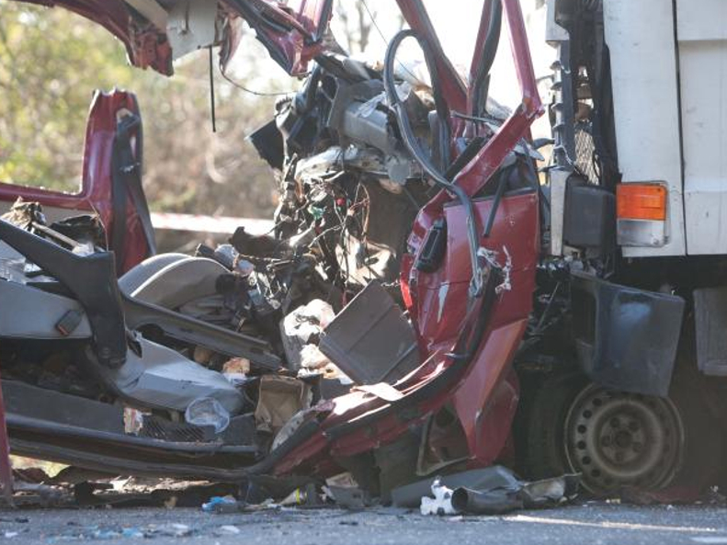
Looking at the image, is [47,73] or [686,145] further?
[47,73]

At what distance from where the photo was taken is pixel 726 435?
12.1m

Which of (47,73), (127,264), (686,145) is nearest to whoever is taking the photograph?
(686,145)

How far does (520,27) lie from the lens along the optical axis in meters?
11.7

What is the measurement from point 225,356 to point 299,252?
1825 mm

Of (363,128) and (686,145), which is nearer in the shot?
(686,145)

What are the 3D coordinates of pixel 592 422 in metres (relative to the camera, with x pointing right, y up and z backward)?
(0.96, -0.63, -12.06)

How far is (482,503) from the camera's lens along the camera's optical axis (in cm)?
1097

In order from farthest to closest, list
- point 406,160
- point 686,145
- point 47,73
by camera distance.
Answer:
1. point 47,73
2. point 406,160
3. point 686,145

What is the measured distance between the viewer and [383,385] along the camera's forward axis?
38.9 feet

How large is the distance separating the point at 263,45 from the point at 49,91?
92.3 ft

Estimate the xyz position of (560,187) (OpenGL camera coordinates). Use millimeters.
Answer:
(780, 339, -11353)

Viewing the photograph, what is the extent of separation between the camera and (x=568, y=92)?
11.7 meters

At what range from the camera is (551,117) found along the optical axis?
12.3 meters

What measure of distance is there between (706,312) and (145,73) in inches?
1332

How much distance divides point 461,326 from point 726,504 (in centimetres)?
141

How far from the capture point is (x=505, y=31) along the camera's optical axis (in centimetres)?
1404

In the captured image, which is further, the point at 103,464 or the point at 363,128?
the point at 363,128

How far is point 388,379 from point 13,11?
1074 inches

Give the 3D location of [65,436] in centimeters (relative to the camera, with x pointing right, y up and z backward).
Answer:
(-119, -65, -1139)

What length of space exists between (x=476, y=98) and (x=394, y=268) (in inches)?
61.0

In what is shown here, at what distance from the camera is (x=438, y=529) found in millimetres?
10141

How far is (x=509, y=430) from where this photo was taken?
11.9 metres
